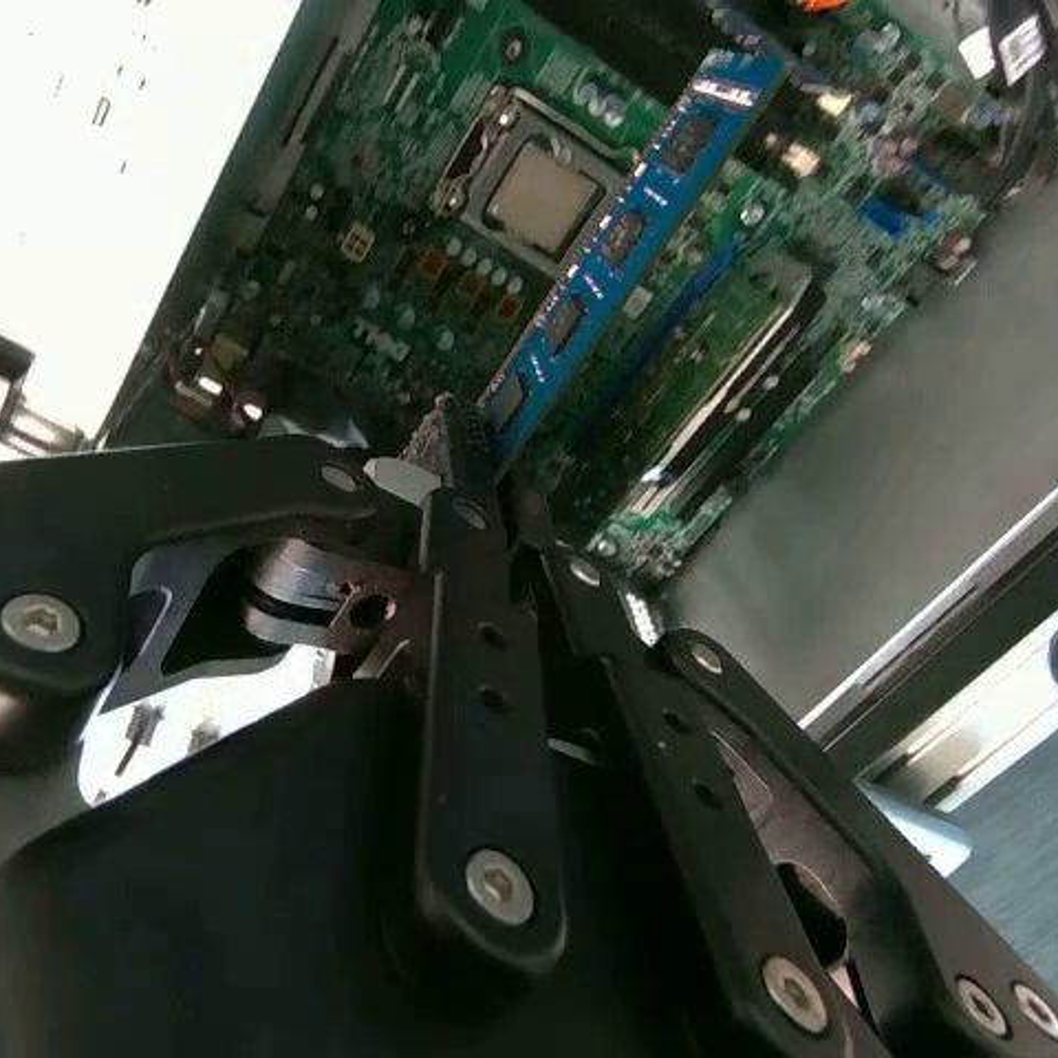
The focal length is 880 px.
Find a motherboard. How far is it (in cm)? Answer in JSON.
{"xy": [481, 133], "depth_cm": 32.9}
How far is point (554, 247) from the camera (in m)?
0.347
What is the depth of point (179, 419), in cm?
31.1
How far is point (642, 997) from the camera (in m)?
0.070
